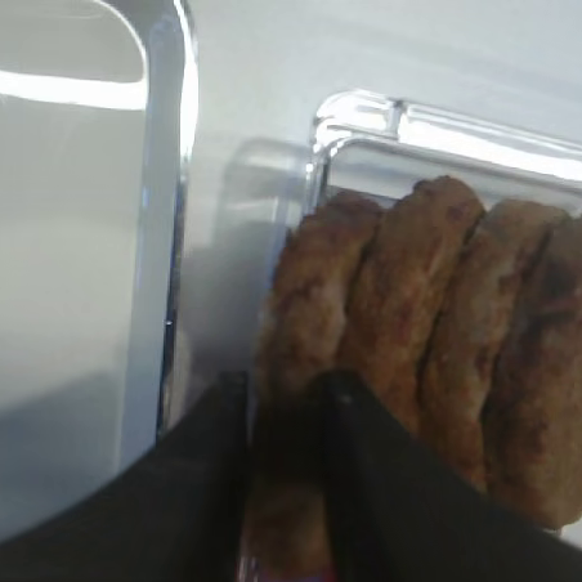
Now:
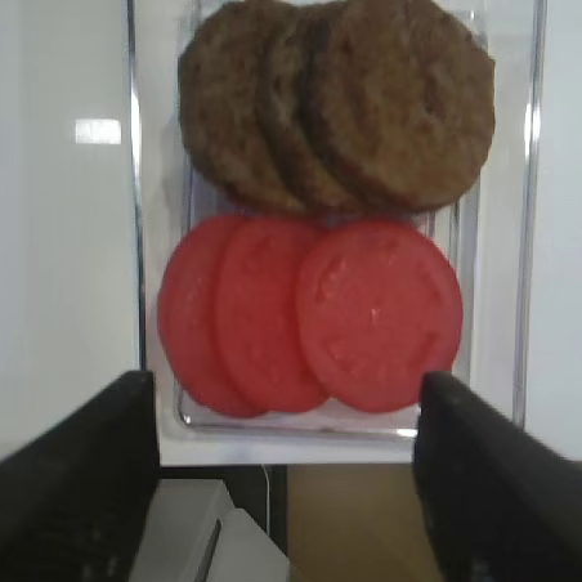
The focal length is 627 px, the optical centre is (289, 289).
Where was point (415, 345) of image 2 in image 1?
out of view
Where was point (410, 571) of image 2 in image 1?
out of view
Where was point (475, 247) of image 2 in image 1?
hidden
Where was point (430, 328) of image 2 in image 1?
out of view
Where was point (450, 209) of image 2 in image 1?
hidden
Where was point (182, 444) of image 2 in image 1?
out of view
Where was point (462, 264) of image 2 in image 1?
hidden
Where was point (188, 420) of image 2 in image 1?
out of view
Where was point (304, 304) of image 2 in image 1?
out of view
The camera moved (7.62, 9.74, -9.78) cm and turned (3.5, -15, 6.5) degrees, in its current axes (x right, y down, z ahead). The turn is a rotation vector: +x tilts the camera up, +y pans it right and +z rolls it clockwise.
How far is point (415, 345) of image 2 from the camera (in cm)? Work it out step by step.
In image 1: out of view, so can't triangulate
Estimated depth: about 27.0 cm
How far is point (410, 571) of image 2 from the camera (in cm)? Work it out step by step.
In image 1: out of view, so can't triangulate
Estimated depth: about 82.9 cm
